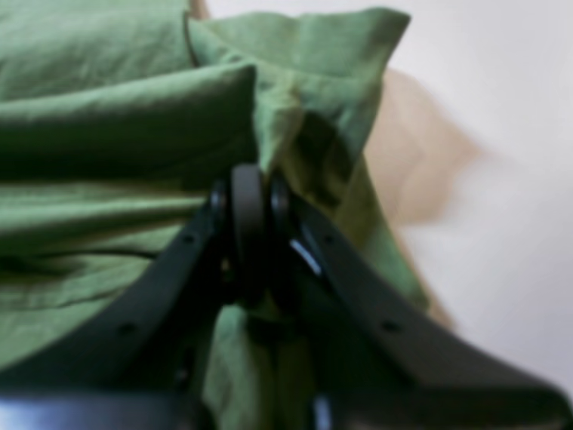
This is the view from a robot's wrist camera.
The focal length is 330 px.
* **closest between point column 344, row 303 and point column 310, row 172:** point column 344, row 303
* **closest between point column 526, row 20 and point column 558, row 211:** point column 558, row 211
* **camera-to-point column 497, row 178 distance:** 5.2 inches
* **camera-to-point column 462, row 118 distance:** 5.5 inches
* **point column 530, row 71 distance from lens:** 5.7 inches
